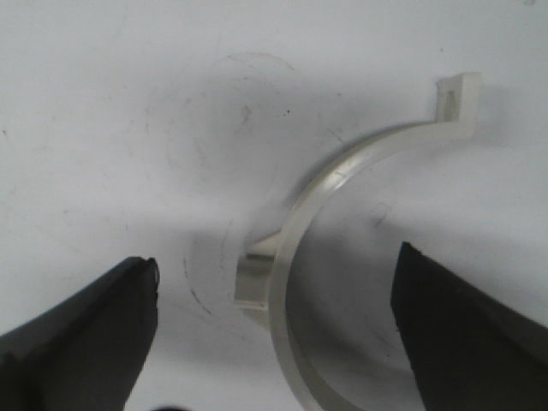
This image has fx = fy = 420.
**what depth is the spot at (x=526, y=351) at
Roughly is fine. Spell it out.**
Sixty-eight millimetres.

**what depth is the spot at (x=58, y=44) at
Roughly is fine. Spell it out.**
One hundred fifty millimetres.

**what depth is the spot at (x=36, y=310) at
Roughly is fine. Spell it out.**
One hundred fifty-nine millimetres.

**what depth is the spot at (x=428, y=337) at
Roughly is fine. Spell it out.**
Ninety-nine millimetres.

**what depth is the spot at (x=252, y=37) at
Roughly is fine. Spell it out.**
One hundred forty-nine millimetres.

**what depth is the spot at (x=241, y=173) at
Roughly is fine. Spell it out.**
One hundred fifty-four millimetres.

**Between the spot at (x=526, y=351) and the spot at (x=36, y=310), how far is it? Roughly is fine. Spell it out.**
One hundred sixty millimetres.

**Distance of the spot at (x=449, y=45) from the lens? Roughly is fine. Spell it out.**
One hundred forty-nine millimetres.

